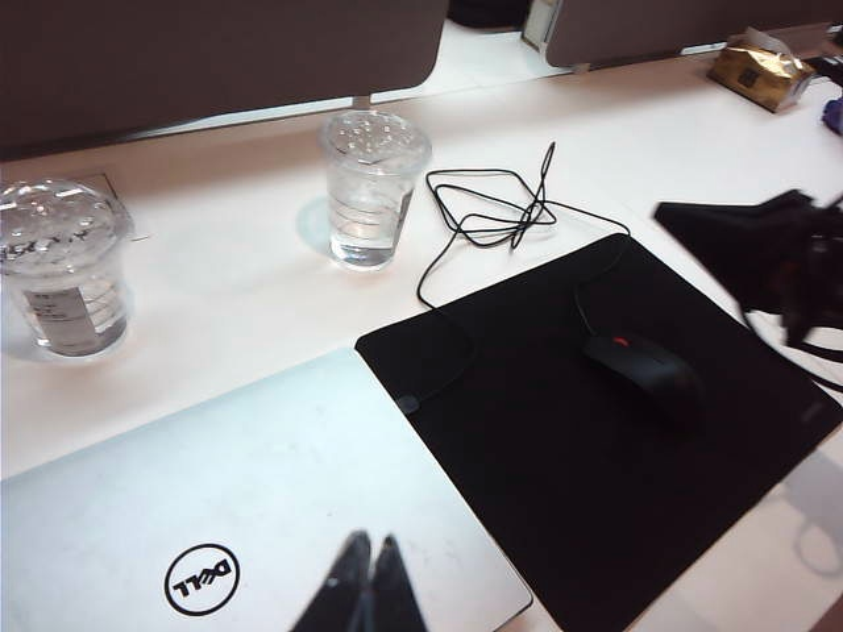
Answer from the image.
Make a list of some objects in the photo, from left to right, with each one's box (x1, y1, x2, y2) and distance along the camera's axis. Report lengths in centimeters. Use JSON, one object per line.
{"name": "clear plastic cup", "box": [0, 179, 132, 357], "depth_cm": 38.3}
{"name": "black computer monitor", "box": [0, 0, 448, 159], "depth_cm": 55.1}
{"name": "silver Dell laptop", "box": [1, 350, 532, 632], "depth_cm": 37.3}
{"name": "clear plastic cup", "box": [320, 111, 431, 270], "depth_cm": 49.0}
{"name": "black mouse pad", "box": [356, 236, 843, 632], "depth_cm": 44.2}
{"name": "black computer mouse", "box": [584, 334, 703, 427], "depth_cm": 49.4}
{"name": "gold tissue pack", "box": [709, 28, 814, 112], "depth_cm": 98.6}

